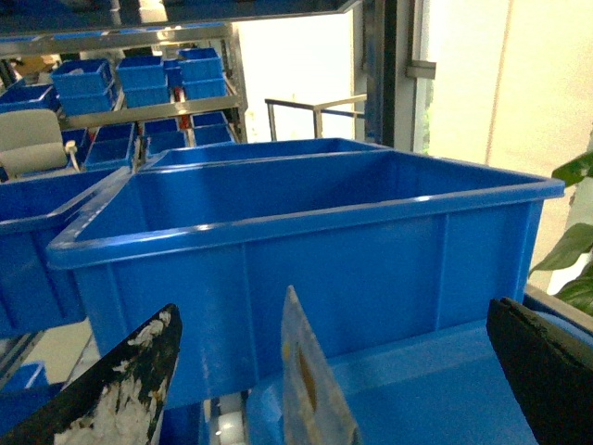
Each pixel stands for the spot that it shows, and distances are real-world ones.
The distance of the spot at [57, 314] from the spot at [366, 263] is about 18.5 in.
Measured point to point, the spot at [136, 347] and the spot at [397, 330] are 13.4 in apart.
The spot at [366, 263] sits 13.6 in from the camera.
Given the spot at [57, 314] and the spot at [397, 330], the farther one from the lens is the spot at [57, 314].
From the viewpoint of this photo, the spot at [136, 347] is 3.1 in away.
